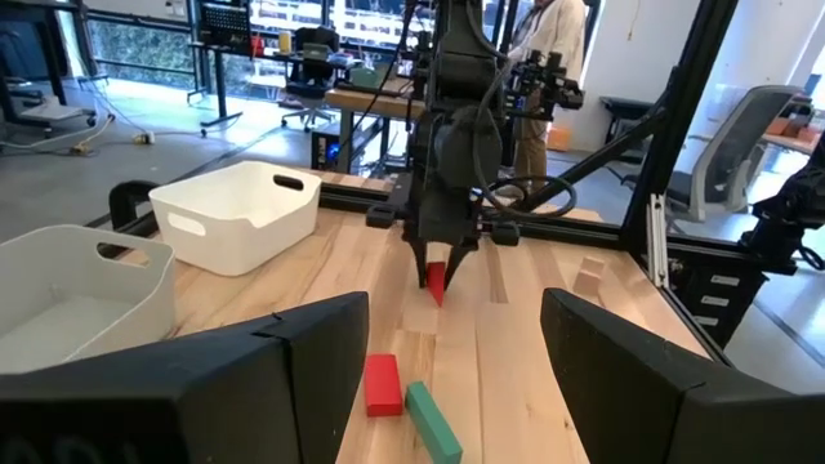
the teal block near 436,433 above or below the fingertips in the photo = below
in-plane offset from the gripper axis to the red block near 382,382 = 0.041 meters to the left, 0.191 meters down
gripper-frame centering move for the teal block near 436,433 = 0.004 meters to the right, 0.193 meters down
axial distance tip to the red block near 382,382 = 0.205 meters
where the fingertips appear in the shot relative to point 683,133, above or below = below
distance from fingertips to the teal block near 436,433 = 0.243 meters
